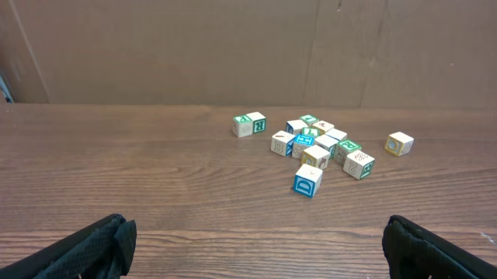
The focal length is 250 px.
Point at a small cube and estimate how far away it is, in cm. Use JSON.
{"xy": [306, 182], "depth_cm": 34.2}
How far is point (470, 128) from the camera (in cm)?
55.0
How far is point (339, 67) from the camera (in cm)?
58.8
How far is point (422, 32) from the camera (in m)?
0.553
